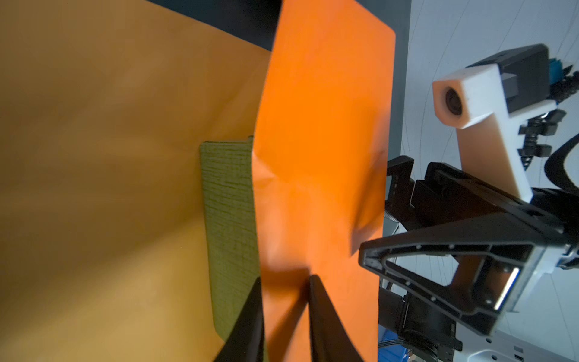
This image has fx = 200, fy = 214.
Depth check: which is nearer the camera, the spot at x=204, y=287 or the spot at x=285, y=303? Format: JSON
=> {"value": "spot at x=285, y=303"}
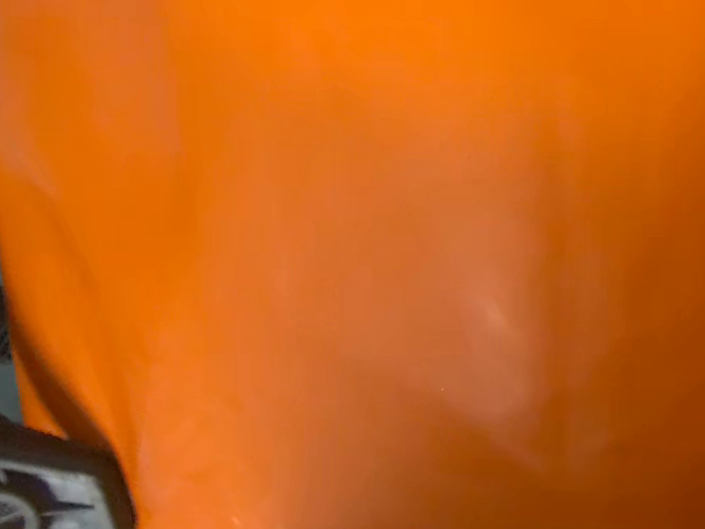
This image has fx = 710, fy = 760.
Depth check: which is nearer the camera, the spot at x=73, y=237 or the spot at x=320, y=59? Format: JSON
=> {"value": "spot at x=320, y=59"}
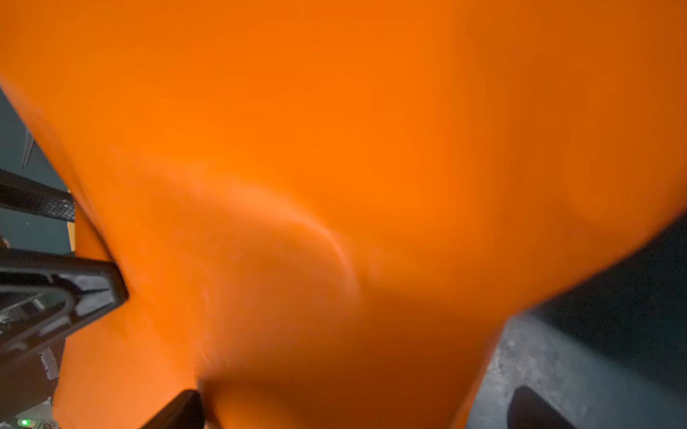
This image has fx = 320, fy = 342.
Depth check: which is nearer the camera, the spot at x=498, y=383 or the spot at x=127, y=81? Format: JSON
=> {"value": "spot at x=127, y=81"}
